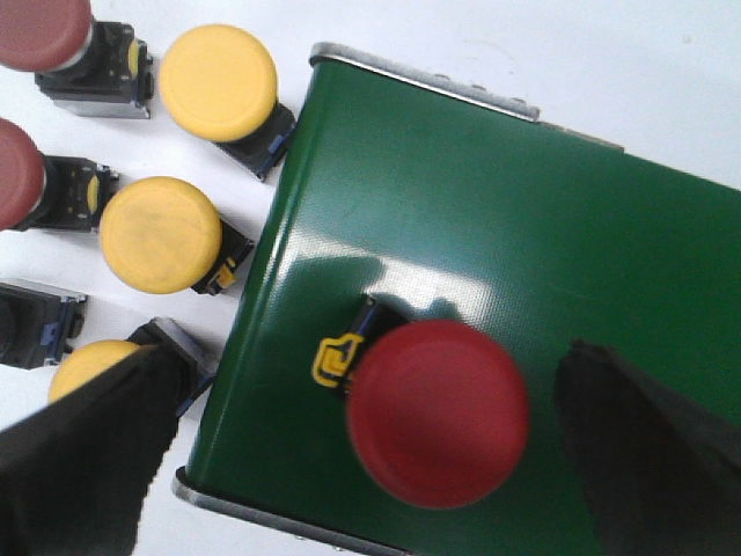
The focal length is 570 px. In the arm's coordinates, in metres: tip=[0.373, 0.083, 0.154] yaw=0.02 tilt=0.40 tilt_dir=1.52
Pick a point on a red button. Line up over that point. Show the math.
Red button: at (435, 411)
Going straight down, the gripper lands at: (364, 392)
Gap right in the picture ≈ 0.018 m
Gap up in the picture ≈ -0.004 m
Picture right, in the arm's axes = (cos(yaw), sin(yaw)) = (cos(0.02), sin(0.02)) = (1.000, 0.020)
Picture up, in the arm's axes = (-sin(yaw), cos(yaw)) = (-0.020, 1.000)
Move = gap right × picture right + gap up × picture up = 0.018 × (1.000, 0.020) + (-0.004) × (-0.020, 1.000) = (0.018, -0.004) m
New position = tip + move = (0.373, 0.083) + (0.018, -0.004) = (0.391, 0.079) m
Distance to move = √(0.018² + (-0.004)²) = 0.018 m
Lined up already (within 0.02 m)? 0.018 < 0.02, so yes
